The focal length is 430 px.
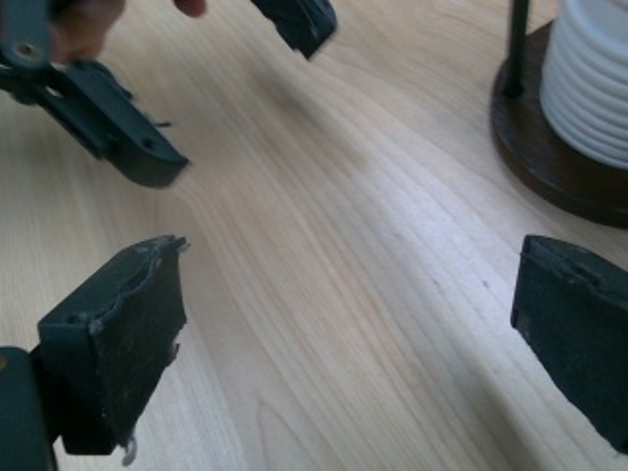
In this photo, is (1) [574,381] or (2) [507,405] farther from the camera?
(2) [507,405]

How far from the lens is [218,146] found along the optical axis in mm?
230

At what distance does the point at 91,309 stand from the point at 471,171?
158 mm

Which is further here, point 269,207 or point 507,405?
point 269,207

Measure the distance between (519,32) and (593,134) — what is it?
0.145 feet

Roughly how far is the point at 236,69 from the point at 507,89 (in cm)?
15.5

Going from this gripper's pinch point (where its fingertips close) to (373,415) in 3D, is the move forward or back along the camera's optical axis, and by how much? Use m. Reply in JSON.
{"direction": "forward", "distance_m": 0.036}

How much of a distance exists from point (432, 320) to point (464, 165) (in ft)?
0.23

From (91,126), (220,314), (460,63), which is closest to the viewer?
(91,126)

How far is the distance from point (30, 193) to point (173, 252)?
223 mm

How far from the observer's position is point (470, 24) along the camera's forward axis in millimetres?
218

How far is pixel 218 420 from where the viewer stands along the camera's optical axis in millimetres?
163

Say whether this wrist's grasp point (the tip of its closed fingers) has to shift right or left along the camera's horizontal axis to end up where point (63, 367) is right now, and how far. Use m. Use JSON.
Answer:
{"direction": "left", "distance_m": 0.046}

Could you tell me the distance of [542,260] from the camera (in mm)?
86

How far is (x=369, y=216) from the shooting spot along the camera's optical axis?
0.605ft

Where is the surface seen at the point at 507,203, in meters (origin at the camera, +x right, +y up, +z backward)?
(0.077, 0.013, -0.169)

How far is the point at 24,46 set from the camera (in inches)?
4.80

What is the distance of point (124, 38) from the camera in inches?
12.14

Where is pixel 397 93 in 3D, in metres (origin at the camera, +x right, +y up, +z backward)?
(0.041, 0.071, -0.211)

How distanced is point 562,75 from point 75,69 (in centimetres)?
16.0

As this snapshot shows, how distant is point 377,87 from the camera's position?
21.7 cm

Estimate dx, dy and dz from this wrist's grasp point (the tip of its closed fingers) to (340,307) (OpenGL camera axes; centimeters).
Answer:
(0.2, -2.2, -5.7)

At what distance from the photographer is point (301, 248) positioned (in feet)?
0.61

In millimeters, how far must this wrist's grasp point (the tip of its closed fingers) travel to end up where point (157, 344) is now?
51

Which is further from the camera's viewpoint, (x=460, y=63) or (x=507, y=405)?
(x=460, y=63)

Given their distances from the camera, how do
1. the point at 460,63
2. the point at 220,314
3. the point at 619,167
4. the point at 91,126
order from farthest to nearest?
the point at 460,63, the point at 220,314, the point at 619,167, the point at 91,126

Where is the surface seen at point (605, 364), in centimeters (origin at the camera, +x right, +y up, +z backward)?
(4.8, -2.1, -7.0)
